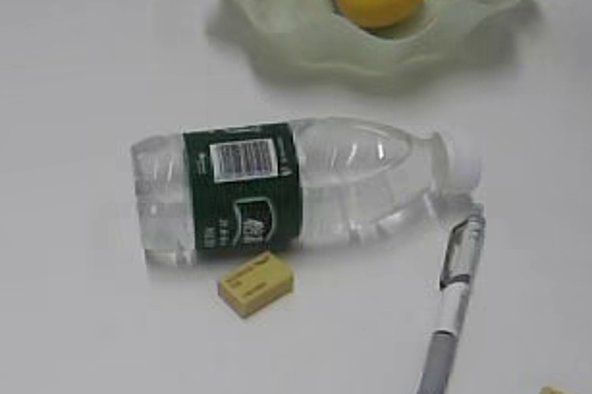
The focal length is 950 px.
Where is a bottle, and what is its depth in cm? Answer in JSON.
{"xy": [301, 182], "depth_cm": 45.5}
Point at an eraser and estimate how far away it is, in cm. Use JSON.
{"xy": [263, 279], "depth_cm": 46.1}
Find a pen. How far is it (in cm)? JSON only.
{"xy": [465, 244], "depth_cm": 47.1}
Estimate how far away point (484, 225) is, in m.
0.485
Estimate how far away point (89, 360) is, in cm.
44.7
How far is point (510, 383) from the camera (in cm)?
42.6
